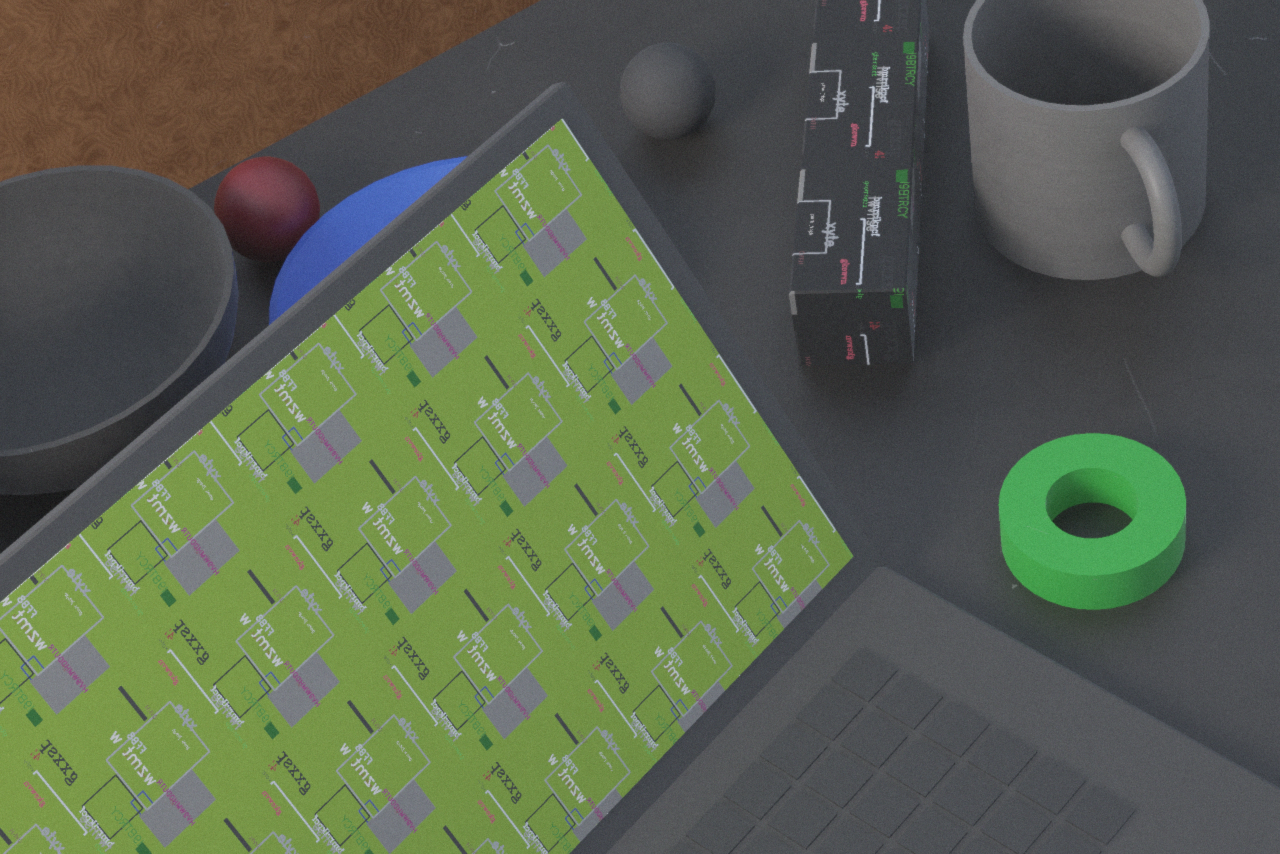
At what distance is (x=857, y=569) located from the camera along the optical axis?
905mm

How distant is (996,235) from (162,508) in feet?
1.265

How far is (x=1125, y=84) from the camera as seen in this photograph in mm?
1037

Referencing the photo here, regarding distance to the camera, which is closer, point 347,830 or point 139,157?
point 347,830

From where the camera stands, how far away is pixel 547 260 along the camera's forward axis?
0.840 meters

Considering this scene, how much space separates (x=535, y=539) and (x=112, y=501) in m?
0.143

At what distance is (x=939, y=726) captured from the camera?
0.861 meters

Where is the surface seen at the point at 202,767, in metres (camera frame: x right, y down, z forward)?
(-0.129, 0.101, 0.773)

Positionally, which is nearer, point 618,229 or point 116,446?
point 618,229

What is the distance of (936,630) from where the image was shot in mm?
888

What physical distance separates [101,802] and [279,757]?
57mm

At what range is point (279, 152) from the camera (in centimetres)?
112.2

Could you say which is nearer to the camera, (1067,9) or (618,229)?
(618,229)

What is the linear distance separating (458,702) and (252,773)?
7.2cm

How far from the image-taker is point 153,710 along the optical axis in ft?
2.510

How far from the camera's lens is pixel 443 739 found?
2.678 feet

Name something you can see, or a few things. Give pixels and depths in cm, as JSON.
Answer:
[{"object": "mug", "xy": [1088, 158], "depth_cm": 95.6}]

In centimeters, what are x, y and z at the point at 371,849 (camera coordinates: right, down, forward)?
(-8.2, 13.0, 80.2)
